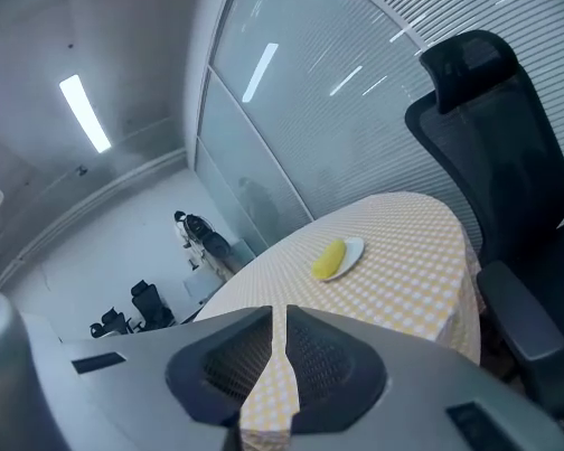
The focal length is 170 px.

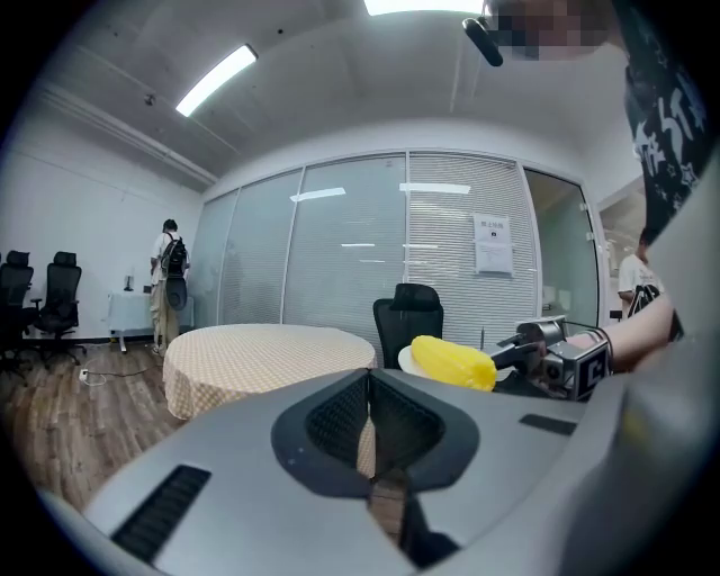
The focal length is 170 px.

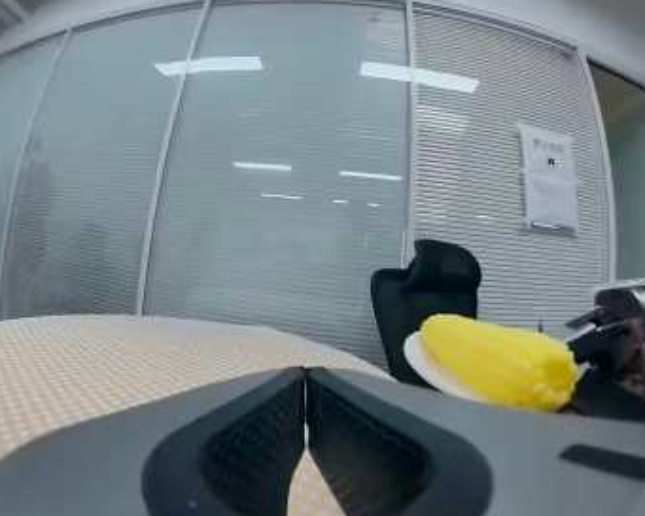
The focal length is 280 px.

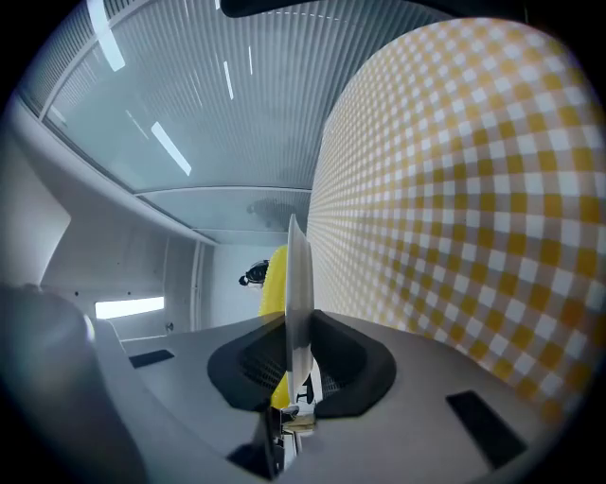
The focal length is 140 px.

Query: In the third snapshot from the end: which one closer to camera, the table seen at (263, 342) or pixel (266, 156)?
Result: the table seen at (263, 342)
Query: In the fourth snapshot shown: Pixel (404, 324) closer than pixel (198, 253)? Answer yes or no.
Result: yes
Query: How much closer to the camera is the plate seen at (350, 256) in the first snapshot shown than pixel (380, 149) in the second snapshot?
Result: 1.00 meters
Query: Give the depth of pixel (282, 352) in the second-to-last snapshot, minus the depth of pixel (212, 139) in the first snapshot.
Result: -1.05 meters
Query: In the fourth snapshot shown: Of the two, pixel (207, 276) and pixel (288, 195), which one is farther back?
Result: pixel (207, 276)
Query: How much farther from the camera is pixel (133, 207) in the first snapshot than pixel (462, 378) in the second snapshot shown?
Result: 2.35 meters
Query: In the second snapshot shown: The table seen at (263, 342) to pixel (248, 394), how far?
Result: ~0.45 meters
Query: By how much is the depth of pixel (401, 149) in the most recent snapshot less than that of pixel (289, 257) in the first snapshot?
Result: 0.58 meters
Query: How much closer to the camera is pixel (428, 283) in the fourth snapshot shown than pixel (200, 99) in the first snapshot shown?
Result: 1.38 meters
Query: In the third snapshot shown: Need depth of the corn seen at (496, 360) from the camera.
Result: ~0.16 meters
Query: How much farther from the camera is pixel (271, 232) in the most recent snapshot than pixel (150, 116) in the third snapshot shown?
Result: 0.94 meters
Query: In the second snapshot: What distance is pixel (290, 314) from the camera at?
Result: ~1.47 meters
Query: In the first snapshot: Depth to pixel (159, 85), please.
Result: ~1.77 meters
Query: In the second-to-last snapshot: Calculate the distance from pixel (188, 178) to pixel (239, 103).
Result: ~0.41 meters
